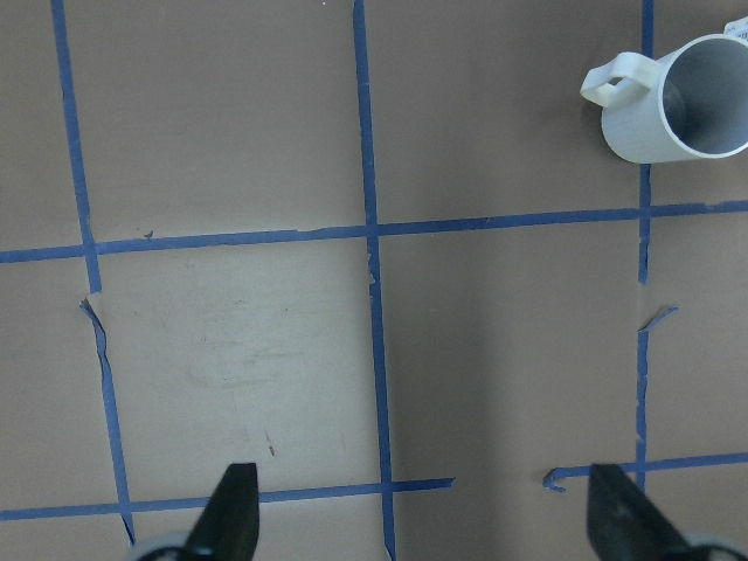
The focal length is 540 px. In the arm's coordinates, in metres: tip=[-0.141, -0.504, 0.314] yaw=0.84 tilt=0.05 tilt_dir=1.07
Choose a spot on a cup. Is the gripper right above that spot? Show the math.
Cup: pixel (676, 108)
Spot straight below the gripper: (376, 311)
Gap right in the image ≈ 0.255 m
Gap up in the image ≈ 0.169 m
Image right, in the arm's axes = (cos(yaw), sin(yaw)) = (cos(0.84), sin(0.84)) = (0.667, 0.745)
Image up, in the arm's axes = (-sin(yaw), cos(yaw)) = (-0.745, 0.667)
Move = gap right * image right + gap up * image up = 0.255 * (0.667, 0.745) + 0.169 * (-0.745, 0.667) = (0.044, 0.303) m
Target = tip + move = (-0.141, -0.504) + (0.044, 0.303) = (-0.097, -0.201) m
Length of the move = sqrt(0.044^2 + 0.303^2) = 0.306 m
Lined up (within 0.02 m)? 0.306 >= 0.02, so no
